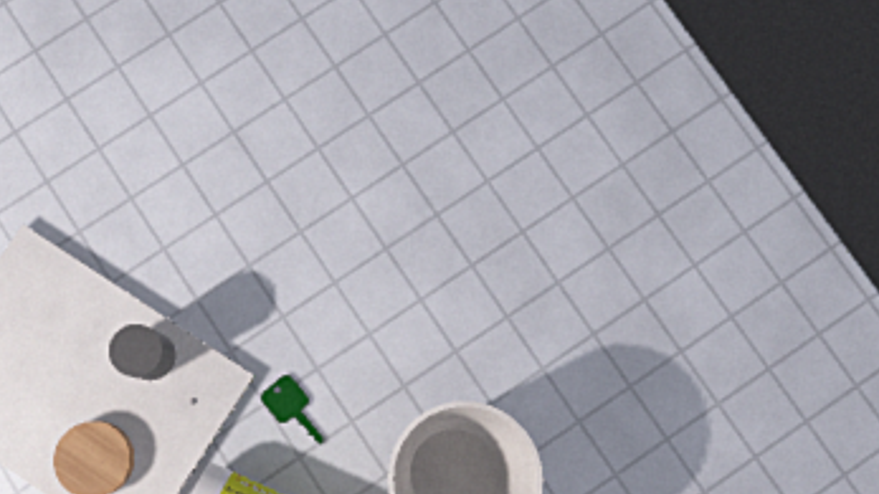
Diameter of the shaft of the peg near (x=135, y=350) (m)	0.031 m
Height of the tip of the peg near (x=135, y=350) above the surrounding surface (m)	0.060 m
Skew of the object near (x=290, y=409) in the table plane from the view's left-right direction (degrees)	50 deg
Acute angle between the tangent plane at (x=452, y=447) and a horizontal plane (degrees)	0 deg
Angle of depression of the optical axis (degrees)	81 deg
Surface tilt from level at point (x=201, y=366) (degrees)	0 deg
